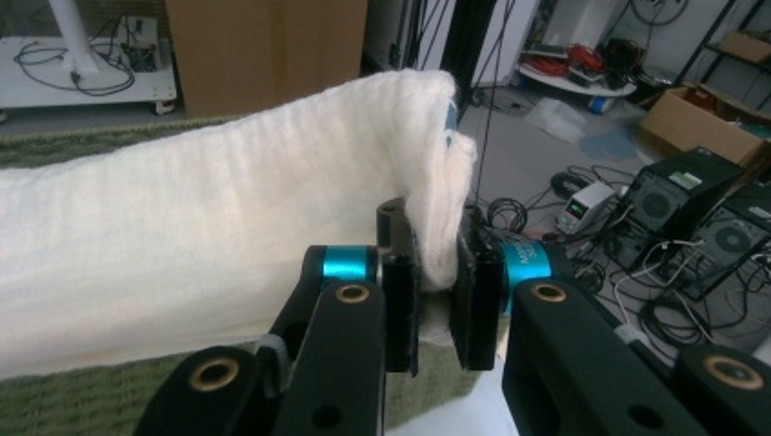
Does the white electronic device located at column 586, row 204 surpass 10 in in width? nope
